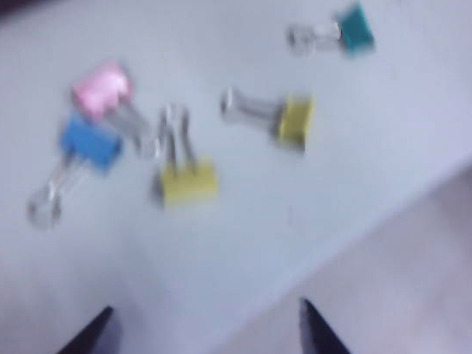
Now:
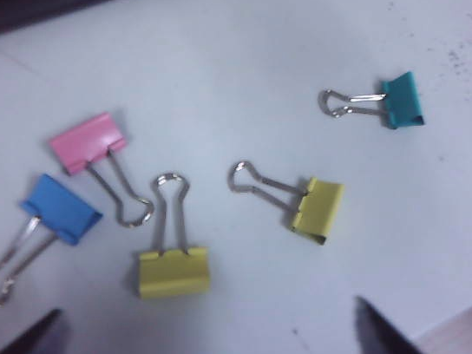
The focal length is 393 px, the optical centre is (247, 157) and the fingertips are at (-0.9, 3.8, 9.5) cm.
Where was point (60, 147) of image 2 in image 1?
[80, 93]
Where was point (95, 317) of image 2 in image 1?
[131, 223]
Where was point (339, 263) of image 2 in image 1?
[318, 160]
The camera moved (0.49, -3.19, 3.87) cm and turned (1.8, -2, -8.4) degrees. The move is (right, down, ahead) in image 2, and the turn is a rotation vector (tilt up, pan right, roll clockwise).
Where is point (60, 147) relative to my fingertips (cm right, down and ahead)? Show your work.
In image 1: (80, 93)
Lens distortion: small
With the camera's turn undone = (80, 93) rotated by (-1.8, 2, 8.4) degrees = (107, 84)
Disparity in y = 84 - 147 = -63 px
Pixels from centre = 84 - 157 = -73 px
Depth = (focal length * move down - pixels from centre * move ahead) / disparity = (393 * (-3.19) - (-73) * 3.87) / (-63) = (-1253.67 - (-282.51)) / (-63) = -971.16 / (-63) = 15.4 cm
Right of the camera = (x - centre x) * depth / focal length = (60 - 247) * 15.4 / 393 = -7.3 cm
Down from the camera = (y - centre y) * depth / focal length = (147 - 157) * 15.4 / 393 = -0.4 cm
From the fingertips = (right, down, depth) - fingertips = (-7.3, -0.4, 15.4) - (-0.9, 3.8, 9.5) = (-6.4, -4.2, 5.9) cm
If I closed now, would that point be between the fingertips? no
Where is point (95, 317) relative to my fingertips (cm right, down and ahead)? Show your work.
In image 1: (131, 223)
Lens distortion: small
With the camera's turn undone = (131, 223) rotated by (-1.8, 2, 8.4) degrees = (136, 218)
Disparity in y = 218 - 317 = -99 px
Pixels from centre = 218 - 157 = 61 px
Depth = (focal length * move down - pixels from centre * move ahead) / disparity = (393 * (-3.19) - 61 * 3.87) / (-99) = (-1253.67 - 236.07) / (-99) = -1489.74 / (-99) = 15.0 cm
Right of the camera = (x - centre x) * depth / focal length = (95 - 247) * 15.0 / 393 = -5.8 cm
Down from the camera = (y - centre y) * depth / focal length = (317 - 157) * 15.0 / 393 = 6.1 cm
From the fingertips = (right, down, depth) - fingertips = (-5.8, 6.1, 15.0) - (-0.9, 3.8, 9.5) = (-4.9, 2.3, 5.5) cm
If I closed now, would that point be between the fingertips? no
